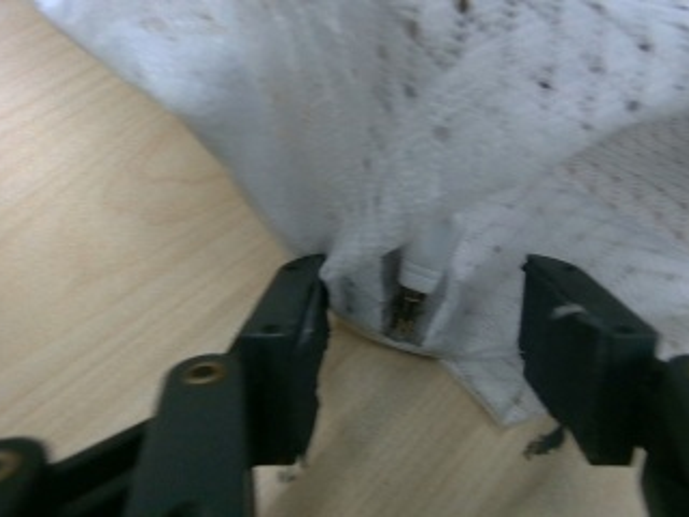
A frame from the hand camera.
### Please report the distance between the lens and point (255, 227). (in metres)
0.131 metres.

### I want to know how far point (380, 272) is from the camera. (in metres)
0.095 metres.

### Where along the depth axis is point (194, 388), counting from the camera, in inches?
2.5 inches.

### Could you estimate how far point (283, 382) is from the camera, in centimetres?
7.0 centimetres.

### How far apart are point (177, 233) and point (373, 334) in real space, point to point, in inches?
2.5 inches.

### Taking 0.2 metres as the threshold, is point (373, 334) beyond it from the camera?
No.

